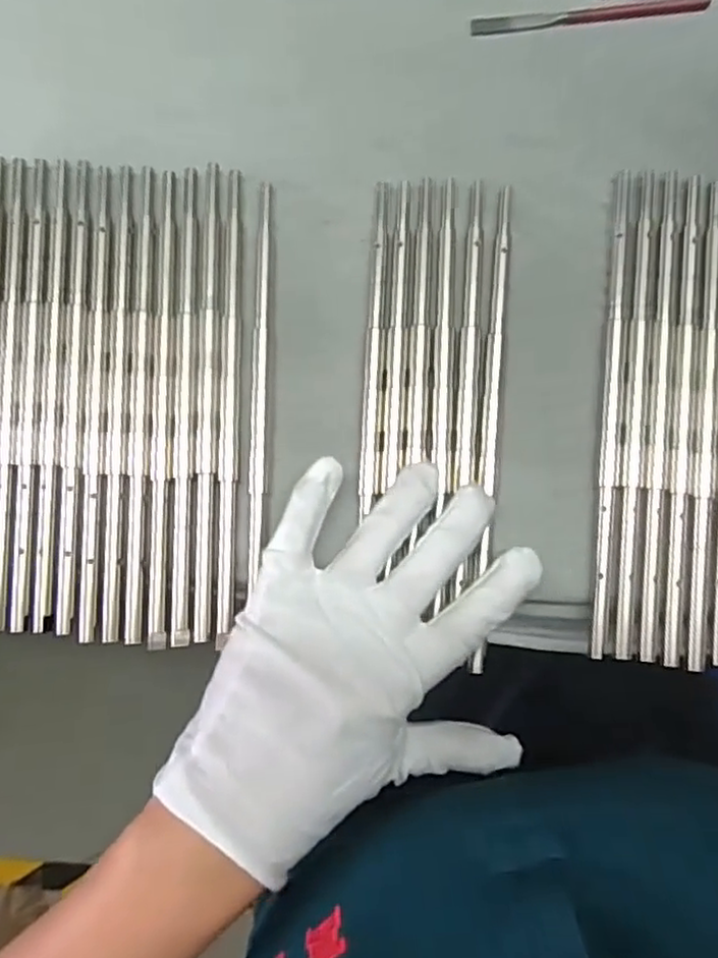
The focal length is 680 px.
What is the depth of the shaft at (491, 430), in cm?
29.7
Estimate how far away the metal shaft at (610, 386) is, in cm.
29.2
